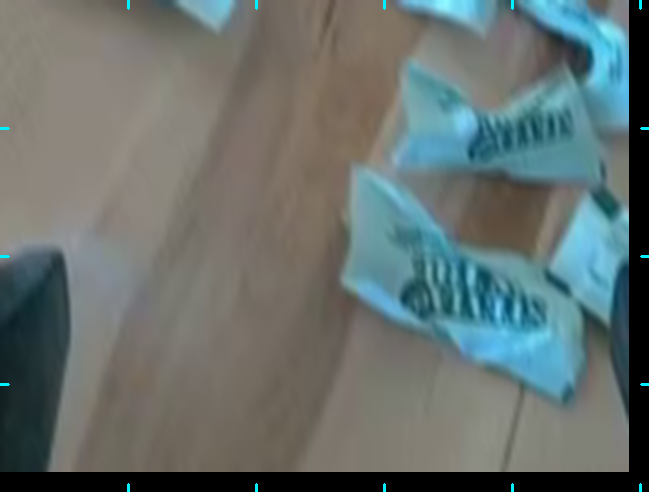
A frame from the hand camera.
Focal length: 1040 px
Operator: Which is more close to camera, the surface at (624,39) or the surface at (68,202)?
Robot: The surface at (68,202), I think.
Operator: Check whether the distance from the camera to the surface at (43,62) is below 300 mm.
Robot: Yes.
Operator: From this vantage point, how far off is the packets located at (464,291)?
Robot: 225 mm or so.
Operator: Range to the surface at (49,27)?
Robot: 214 mm, roughly.
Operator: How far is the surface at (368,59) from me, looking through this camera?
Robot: Approximately 245 mm.
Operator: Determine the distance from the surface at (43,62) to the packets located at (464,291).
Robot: About 101 mm.
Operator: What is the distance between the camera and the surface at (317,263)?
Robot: The camera is 218 mm from the surface at (317,263).
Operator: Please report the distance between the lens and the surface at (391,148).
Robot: Depth: 237 mm.
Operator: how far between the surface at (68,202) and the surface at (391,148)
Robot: Just about 76 mm.
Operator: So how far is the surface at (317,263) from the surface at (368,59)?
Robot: Straight line: 56 mm.
